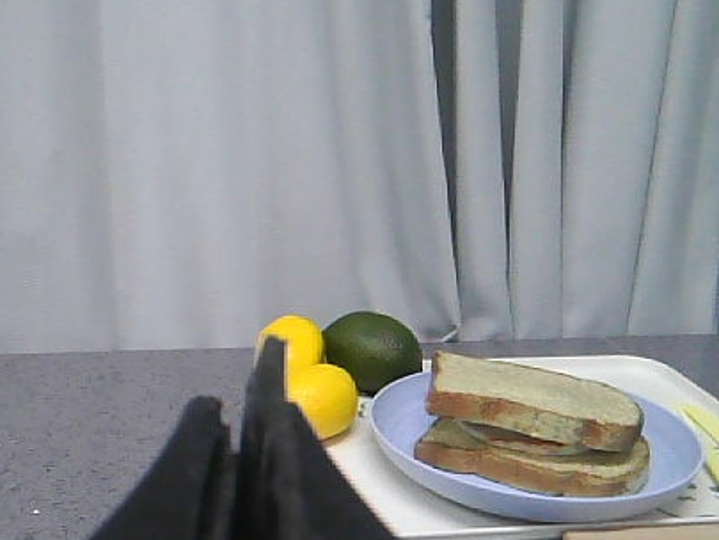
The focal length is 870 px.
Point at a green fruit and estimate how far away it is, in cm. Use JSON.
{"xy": [370, 347], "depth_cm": 72.8}
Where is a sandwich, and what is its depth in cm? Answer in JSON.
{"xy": [531, 428], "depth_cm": 57.8}
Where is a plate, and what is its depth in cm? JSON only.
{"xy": [398, 414], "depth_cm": 67.9}
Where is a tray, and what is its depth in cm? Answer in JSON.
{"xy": [421, 517], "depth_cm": 57.9}
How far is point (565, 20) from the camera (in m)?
0.826
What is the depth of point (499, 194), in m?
0.848
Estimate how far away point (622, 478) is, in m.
0.573
